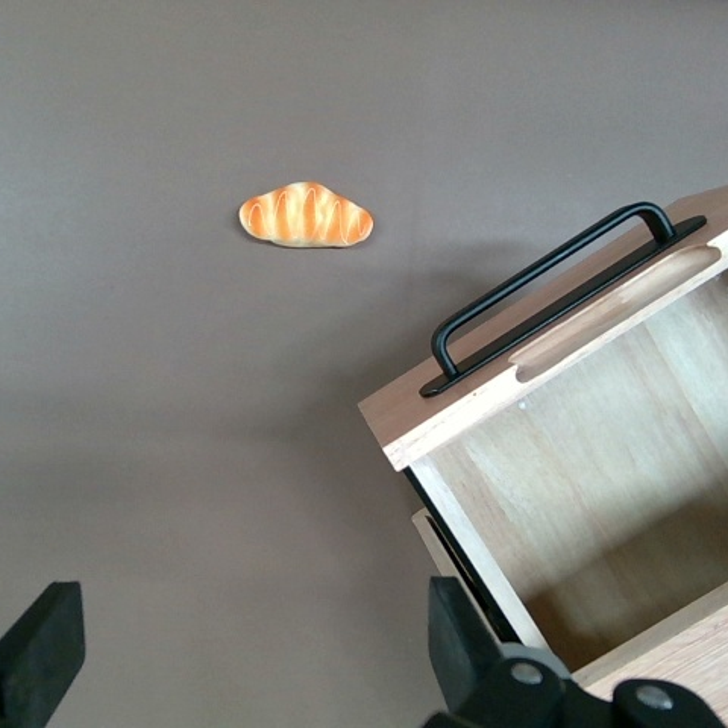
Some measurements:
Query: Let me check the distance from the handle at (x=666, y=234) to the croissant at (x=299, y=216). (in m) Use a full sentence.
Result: Measured in 3D, the distance from the handle at (x=666, y=234) to the croissant at (x=299, y=216) is 0.332 metres.
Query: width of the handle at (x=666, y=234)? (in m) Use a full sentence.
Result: In reality, the handle at (x=666, y=234) is 0.037 metres wide.
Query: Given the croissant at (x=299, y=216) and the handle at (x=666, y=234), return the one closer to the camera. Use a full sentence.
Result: Measured from the camera, the closer of the croissant at (x=299, y=216) and the handle at (x=666, y=234) is the handle.
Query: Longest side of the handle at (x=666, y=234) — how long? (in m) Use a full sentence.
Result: In the real world, the longest dimension of the handle at (x=666, y=234) is about 0.167 metres.
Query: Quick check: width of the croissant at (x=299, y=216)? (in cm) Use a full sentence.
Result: The estimated width of the croissant at (x=299, y=216) is 6.3 centimetres.
